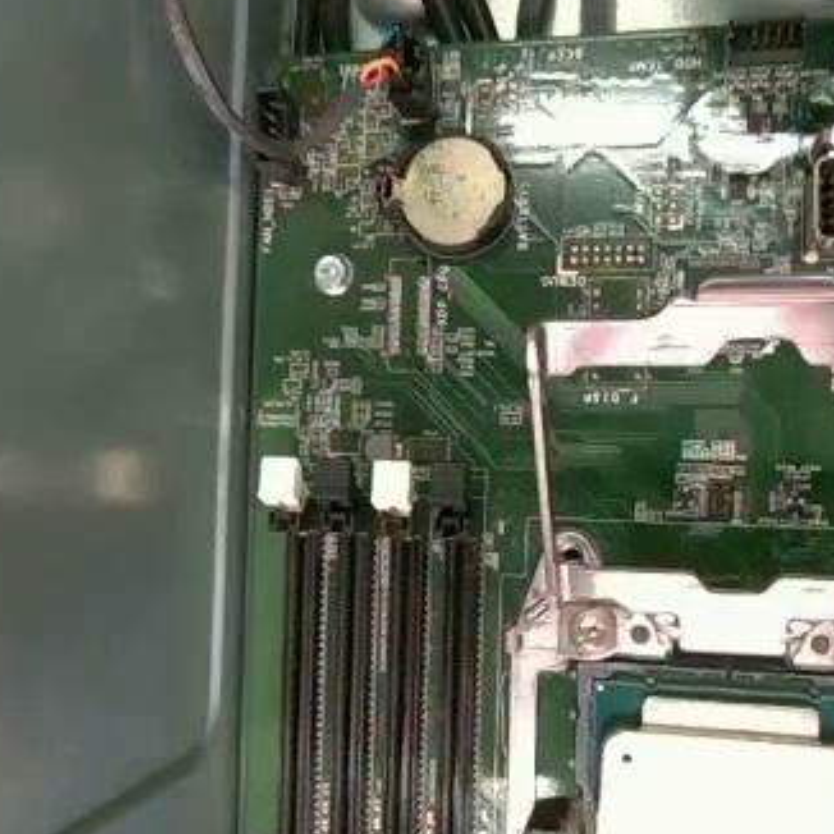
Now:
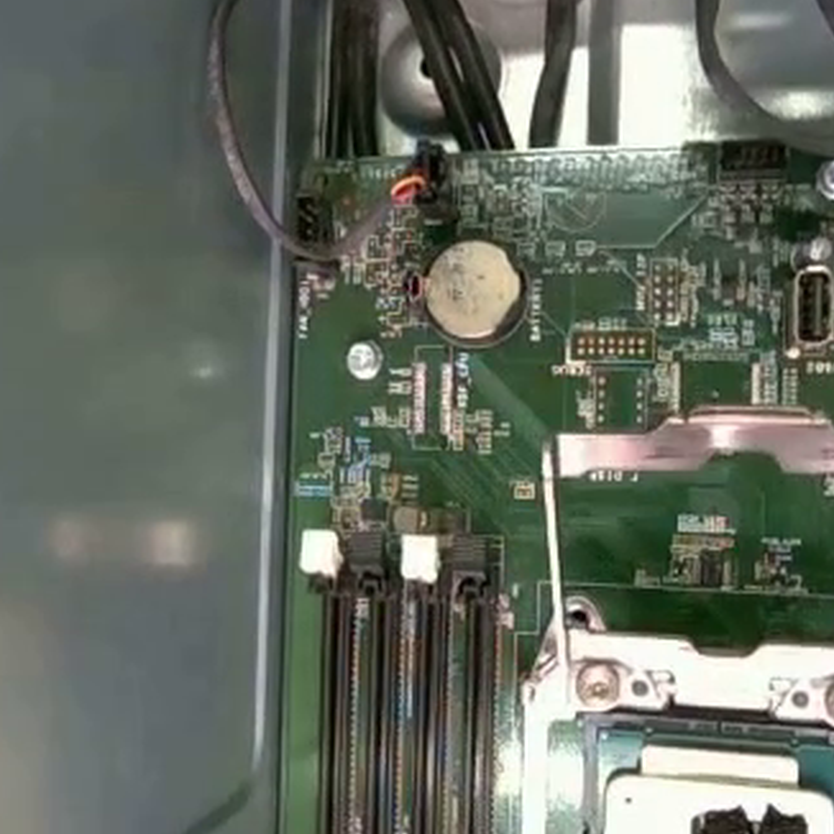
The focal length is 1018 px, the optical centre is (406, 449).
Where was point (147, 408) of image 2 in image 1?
[73, 298]
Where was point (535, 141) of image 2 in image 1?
[524, 36]
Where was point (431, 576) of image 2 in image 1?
[405, 508]
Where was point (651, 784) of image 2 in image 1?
[653, 740]
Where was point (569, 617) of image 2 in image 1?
[560, 555]
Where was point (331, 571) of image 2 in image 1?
[294, 504]
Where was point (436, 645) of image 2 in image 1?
[412, 588]
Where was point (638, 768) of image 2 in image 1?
[638, 723]
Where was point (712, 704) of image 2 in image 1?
[722, 650]
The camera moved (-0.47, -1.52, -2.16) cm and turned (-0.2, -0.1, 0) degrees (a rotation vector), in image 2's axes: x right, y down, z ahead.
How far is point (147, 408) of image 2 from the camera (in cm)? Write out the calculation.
In image 1: (73, 298)
Lens distortion: small
Without the rotation = (73, 298) rotated by (0.2, 0.1, 0) degrees = (75, 294)
Parallax in y = 294 - 408 = -114 px
Pixels from centre = 294 - 449 = -155 px
Depth = (focal length · move down - pixels from centre · move ahead) / parallax = (1018 · (-1.52) - (-155) · (-2.16)) / (-114) = (-1547.36 - 334.8) / (-114) = -1882.16 / (-114) = 16.5 cm
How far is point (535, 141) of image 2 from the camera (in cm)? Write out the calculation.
In image 1: (524, 36)
Lens distortion: small
Without the rotation = (524, 36) rotated by (0.2, 0.1, 0) degrees = (526, 32)
Parallax in y = 32 - 141 = -109 px
Pixels from centre = 32 - 449 = -417 px
Depth = (focal length · move down - pixels from centre · move ahead) / parallax = (1018 · (-1.52) - (-417) · (-2.16)) / (-109) = (-1547.36 - 900.72) / (-109) = -2448.08 / (-109) = 22.5 cm
